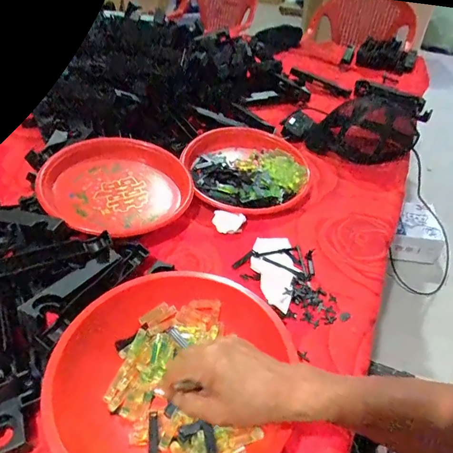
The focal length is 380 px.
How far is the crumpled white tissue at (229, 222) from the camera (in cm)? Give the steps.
Endpoints: (211, 221), (246, 221)
Physical span ≈ 6.1 cm
Span in the image = 246 - 211 = 35 px
Depth = focal length × physical span / span in the image = 380 × 6.1 / 35 = 66.2 cm
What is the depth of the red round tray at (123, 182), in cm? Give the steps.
Endpoints: (34, 187), (194, 188)
Physical span ≈ 28.0 cm
Span in the image = √((194 - 34)² + (188 - 187)²) = 160 px
Depth = focal length × physical span / span in the image = 380 × 28.0 / 160 = 66.5 cm
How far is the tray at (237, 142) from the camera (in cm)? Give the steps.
Endpoints: (180, 156), (309, 187)
Physical span ≈ 26.8 cm
Span in the image = √((309 - 180)² + (187 - 156)²) = 133 px
Depth = focal length × physical span / span in the image = 380 × 26.8 / 133 = 76.6 cm
